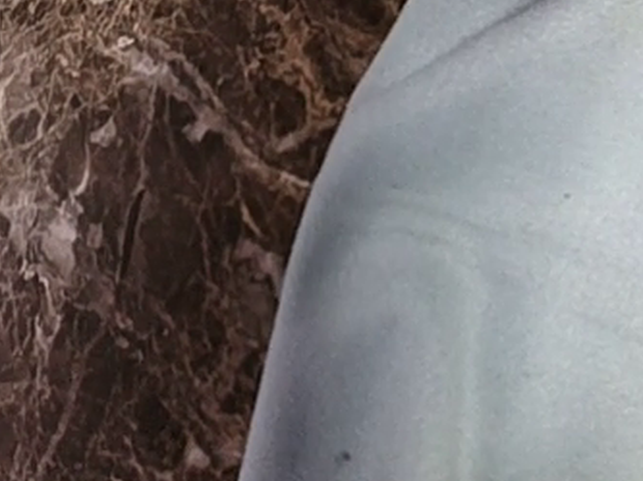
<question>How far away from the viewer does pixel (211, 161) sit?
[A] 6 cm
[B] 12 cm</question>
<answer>B</answer>
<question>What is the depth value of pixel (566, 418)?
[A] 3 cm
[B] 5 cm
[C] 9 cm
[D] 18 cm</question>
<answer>C</answer>
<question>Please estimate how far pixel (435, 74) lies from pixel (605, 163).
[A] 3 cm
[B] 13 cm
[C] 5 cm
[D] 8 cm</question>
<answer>A</answer>
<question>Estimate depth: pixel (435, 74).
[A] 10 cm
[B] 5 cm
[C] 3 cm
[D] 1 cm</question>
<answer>A</answer>
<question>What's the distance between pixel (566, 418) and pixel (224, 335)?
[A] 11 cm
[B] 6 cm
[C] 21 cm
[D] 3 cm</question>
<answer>B</answer>
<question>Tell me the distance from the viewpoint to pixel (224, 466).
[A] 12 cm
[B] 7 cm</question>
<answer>A</answer>
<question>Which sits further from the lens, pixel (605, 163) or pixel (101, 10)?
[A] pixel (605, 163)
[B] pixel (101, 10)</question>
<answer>B</answer>
